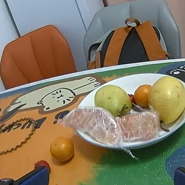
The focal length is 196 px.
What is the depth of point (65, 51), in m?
1.07
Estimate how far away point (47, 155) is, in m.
0.34
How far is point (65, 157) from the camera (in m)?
0.30
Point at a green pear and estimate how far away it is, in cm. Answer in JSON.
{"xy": [111, 99], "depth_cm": 31.1}
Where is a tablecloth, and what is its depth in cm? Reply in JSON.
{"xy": [157, 178], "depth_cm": 24.1}
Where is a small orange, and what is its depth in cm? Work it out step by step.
Pixel: (142, 95)
Edge pixels: (140, 105), (144, 84)
Apparent span = √((144 − 140)² + (105 − 84)²) = 21 px
True span ≈ 3.8 cm
Distance from the camera = focal length × true span / apparent span = 196 × 3.8 / 21 = 35.5 cm
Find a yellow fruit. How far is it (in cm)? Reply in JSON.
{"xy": [168, 100], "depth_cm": 27.5}
